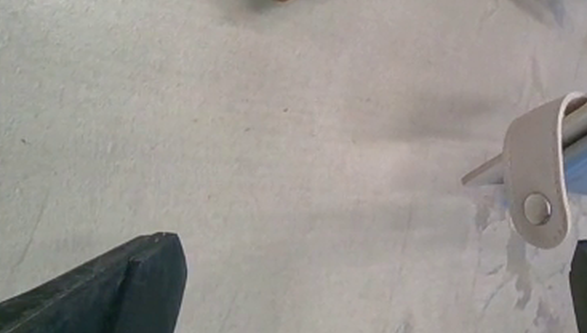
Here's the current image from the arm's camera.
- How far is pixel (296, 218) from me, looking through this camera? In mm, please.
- 261 mm
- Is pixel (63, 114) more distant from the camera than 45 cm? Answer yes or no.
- no
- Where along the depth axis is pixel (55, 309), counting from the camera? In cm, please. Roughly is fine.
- 11 cm
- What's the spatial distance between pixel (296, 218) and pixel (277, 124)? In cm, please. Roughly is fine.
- 4 cm
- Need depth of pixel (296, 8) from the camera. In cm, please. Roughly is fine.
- 26 cm
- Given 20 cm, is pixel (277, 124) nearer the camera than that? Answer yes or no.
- no
